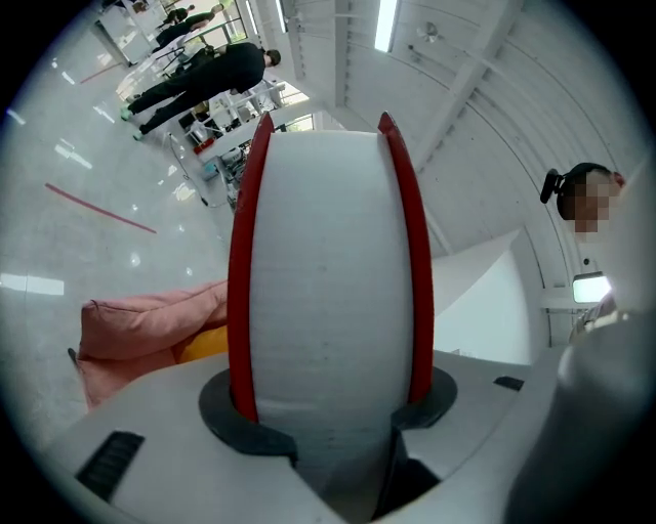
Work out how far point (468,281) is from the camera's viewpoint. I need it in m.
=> 0.86m
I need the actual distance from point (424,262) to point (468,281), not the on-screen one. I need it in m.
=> 1.22m
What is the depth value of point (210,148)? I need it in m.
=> 2.05m
